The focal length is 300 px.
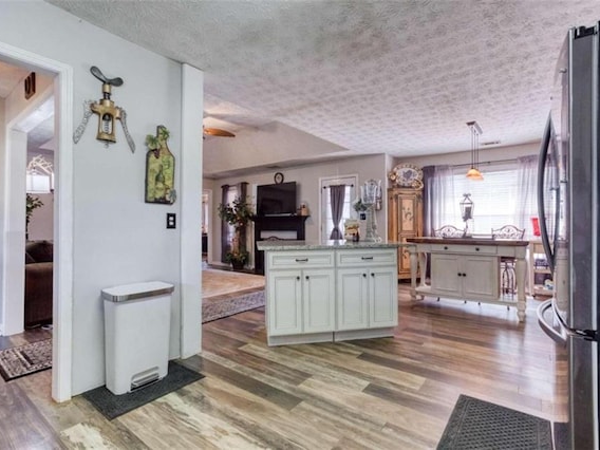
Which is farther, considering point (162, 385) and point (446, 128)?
point (446, 128)

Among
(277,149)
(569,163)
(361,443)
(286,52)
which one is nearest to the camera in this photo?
(569,163)

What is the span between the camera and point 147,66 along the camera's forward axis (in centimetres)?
238

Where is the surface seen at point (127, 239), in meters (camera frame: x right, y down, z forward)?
(-1.25, 0.10, 2.26)

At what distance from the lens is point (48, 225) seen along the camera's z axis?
562cm

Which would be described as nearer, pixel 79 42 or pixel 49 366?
pixel 79 42

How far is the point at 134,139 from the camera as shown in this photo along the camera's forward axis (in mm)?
2304

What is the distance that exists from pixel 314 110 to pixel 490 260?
2812 mm

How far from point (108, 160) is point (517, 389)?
319cm

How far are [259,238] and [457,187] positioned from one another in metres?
4.66

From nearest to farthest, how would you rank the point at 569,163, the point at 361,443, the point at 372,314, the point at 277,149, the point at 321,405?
the point at 569,163 < the point at 361,443 < the point at 321,405 < the point at 372,314 < the point at 277,149

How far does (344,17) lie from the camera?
1940 mm

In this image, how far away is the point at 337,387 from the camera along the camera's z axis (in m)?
2.03

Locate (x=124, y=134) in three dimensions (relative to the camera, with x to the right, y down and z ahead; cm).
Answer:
(-126, -65, 224)

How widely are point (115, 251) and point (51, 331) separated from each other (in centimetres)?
194

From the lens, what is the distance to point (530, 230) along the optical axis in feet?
15.8

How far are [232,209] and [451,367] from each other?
6.58 metres

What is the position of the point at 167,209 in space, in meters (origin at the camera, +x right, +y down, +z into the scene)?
(-1.06, -0.12, 2.49)

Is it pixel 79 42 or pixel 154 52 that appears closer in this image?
pixel 79 42

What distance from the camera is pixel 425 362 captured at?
236 centimetres

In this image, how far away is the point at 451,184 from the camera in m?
5.67

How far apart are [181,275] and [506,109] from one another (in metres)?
3.96

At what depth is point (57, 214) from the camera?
197 centimetres
